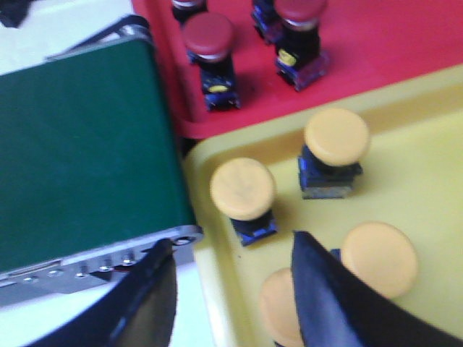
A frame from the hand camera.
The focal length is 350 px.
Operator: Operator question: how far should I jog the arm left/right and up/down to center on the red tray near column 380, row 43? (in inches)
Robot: 5.7 inches to the right, 2.4 inches up.
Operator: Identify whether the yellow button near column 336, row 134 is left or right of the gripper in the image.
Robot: Right.
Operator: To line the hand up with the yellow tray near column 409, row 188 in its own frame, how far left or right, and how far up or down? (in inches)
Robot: 5.4 inches to the right, 1.7 inches down.
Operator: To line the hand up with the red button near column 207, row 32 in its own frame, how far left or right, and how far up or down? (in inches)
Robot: 0.7 inches to the left, 2.8 inches up.
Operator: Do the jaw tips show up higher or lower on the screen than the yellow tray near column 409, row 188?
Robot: Lower.
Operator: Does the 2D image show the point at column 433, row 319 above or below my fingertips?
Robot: Below.
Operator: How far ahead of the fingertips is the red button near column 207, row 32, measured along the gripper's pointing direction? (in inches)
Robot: 7.1 inches.
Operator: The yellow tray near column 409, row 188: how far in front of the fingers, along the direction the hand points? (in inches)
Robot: 6.0 inches.
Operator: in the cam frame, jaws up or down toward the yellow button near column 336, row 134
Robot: Up.
